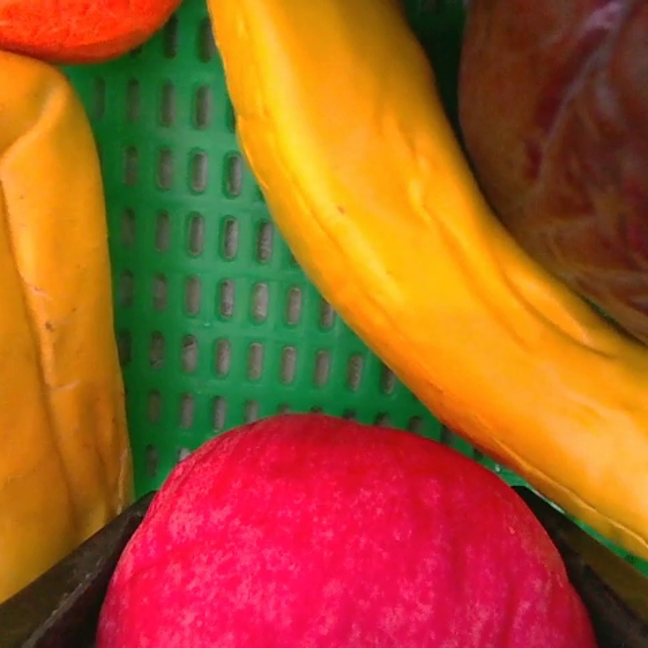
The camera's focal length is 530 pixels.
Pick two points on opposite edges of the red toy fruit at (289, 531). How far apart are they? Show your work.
Physical size ≈ 5.5 cm
Edge pixels: (135, 531), (546, 531)
Apparent size = 546 - 135 = 411 px
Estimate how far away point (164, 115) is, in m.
0.102
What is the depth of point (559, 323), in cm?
7.3
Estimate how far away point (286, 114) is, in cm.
7.0
